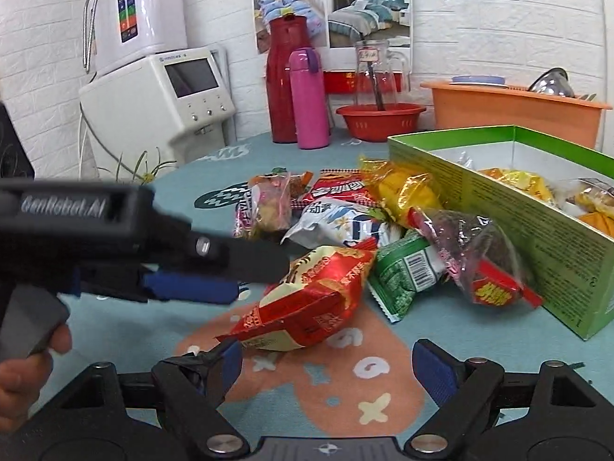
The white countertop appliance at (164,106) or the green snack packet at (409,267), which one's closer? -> The green snack packet
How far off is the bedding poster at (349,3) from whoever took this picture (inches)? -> About 25.3 inches
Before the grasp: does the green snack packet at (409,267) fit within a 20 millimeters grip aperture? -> No
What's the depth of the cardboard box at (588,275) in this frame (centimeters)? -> About 16.8 centimeters
